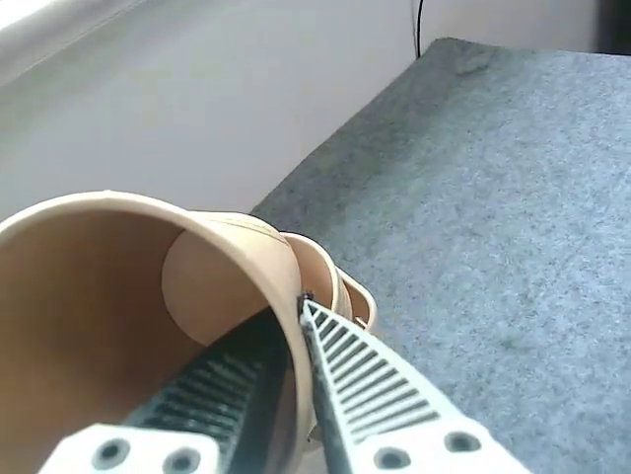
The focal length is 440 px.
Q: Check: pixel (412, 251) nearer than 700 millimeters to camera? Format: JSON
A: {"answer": true}
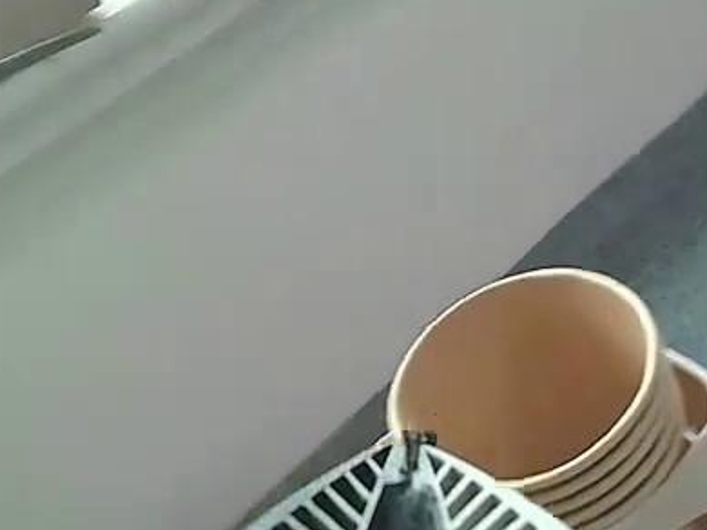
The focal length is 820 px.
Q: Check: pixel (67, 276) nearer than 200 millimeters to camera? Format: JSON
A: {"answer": false}
